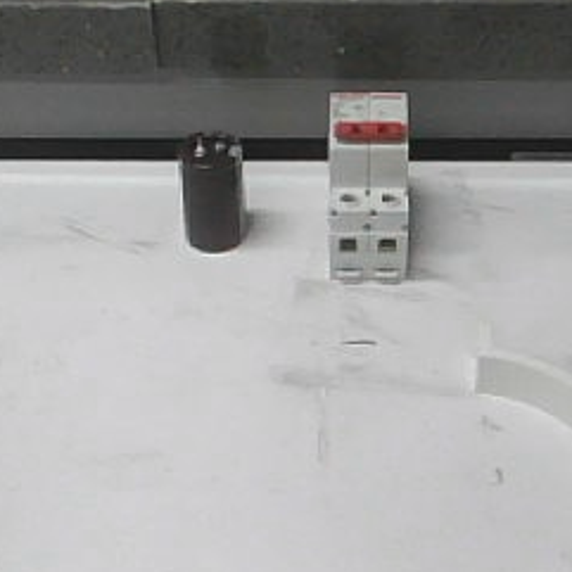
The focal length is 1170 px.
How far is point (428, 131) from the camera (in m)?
0.609
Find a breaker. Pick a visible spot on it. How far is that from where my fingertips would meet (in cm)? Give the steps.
Where the fingertips would meet: at (309, 499), depth ≈ 11.7 cm
Breaker: at (369, 122), depth ≈ 51.1 cm
Forward = object depth - fingertip depth = 51.1 - 11.7 = 39.4 cm
Right of the fingertips ≈ 3.6 cm
Down from the fingertips ≈ -5.7 cm
Total distance = √(forward² + right² + down²) = √(39.4² + 3.6² + (-5.7)²) = 40.0 cm
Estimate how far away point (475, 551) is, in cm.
41.8
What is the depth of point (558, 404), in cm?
46.2
